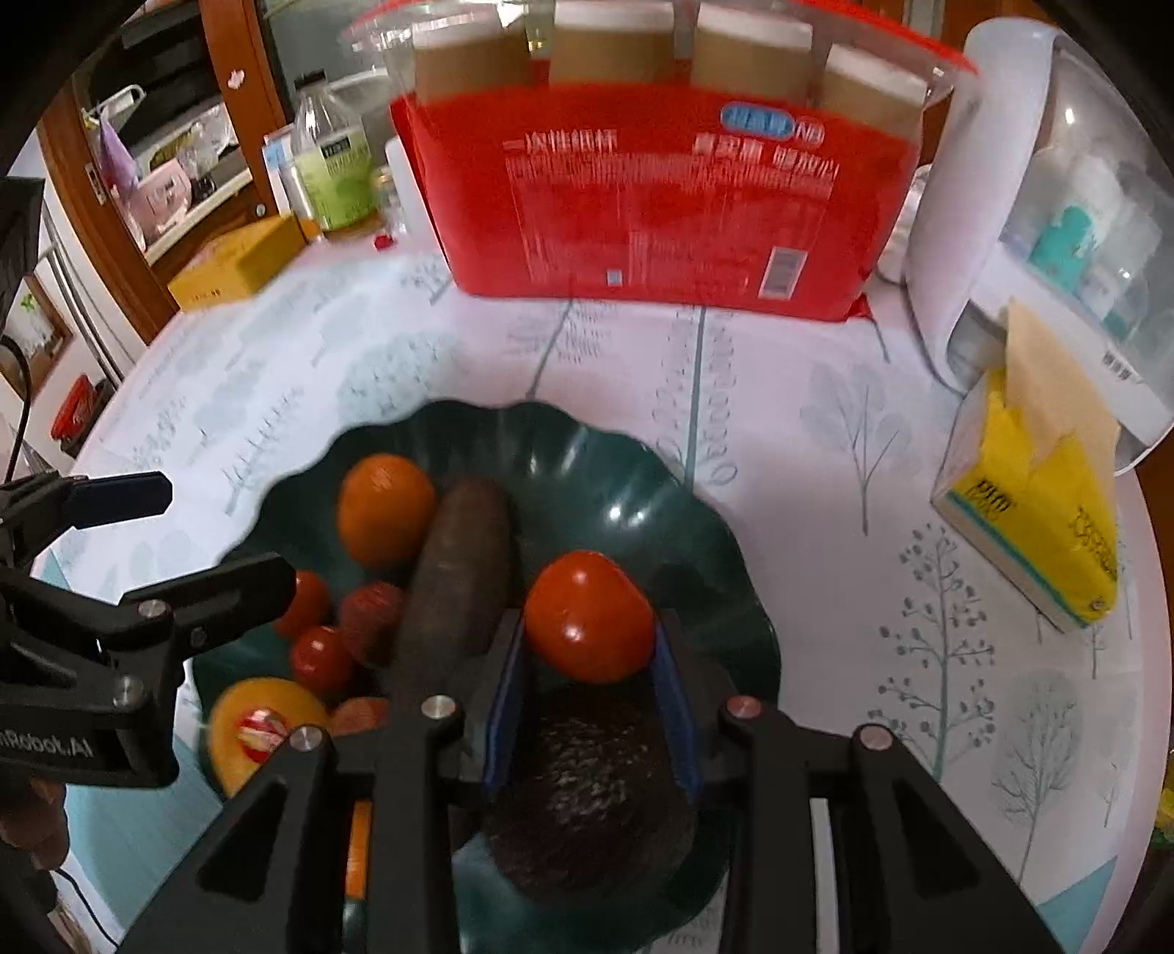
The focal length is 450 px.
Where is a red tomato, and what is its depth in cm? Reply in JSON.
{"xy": [588, 621], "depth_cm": 10.7}
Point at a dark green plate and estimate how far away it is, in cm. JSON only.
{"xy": [585, 488], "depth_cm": 18.0}
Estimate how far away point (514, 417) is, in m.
0.190
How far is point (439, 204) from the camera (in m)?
0.203
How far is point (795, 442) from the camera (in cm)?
20.8
